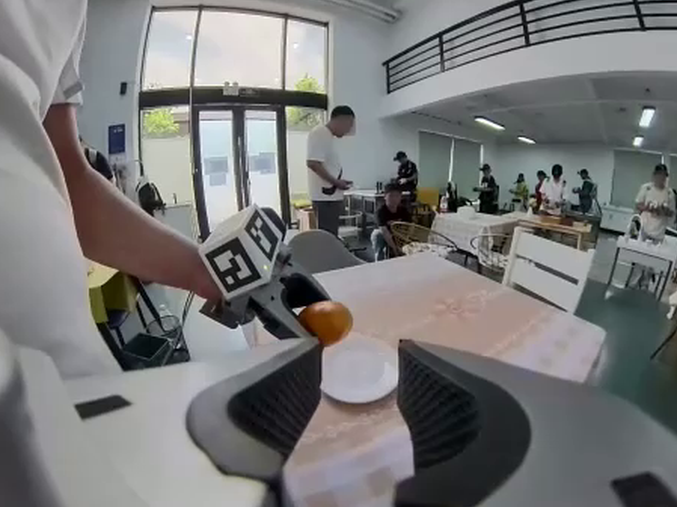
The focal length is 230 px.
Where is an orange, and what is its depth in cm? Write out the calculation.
Pixel: (329, 322)
Opposite edges: (312, 304), (345, 337)
Size in pixels = √((345 - 312)² + (337 - 304)²) = 47 px
True size ≈ 6.2 cm
Distance from the camera = focal length × true size / size in pixels = 230 × 6.2 / 47 = 30.3 cm
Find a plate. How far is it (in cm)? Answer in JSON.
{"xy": [359, 377], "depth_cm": 34.4}
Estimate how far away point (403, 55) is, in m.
3.931
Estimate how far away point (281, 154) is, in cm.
404.8
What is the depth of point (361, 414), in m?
0.284
